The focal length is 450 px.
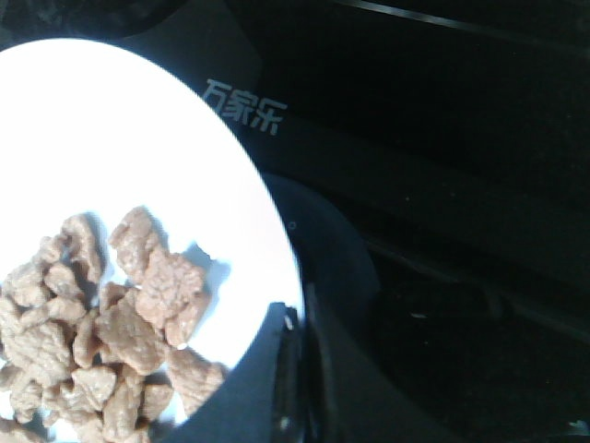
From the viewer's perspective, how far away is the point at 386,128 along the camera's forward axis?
18.7 cm

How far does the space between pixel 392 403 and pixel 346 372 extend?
11 mm

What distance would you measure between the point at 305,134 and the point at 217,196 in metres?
0.078

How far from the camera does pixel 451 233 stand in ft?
0.565

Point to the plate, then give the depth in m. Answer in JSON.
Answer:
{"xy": [139, 137], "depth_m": 0.134}

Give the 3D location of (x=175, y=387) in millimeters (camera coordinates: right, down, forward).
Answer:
(-35, 53, 137)

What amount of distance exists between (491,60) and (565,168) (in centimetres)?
5.1

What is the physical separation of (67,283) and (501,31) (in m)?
0.185

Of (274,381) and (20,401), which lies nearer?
(274,381)

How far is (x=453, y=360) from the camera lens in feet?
0.533

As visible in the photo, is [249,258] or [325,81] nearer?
[249,258]

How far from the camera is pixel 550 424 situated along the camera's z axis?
0.150 meters

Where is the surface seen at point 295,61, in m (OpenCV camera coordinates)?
(0.002, -0.067, 0.204)

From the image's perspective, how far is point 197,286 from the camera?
135 millimetres

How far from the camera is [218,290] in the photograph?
0.449ft

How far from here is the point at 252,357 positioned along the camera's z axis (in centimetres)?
8.5

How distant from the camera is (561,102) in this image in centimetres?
16.9

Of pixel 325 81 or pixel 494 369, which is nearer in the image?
pixel 494 369
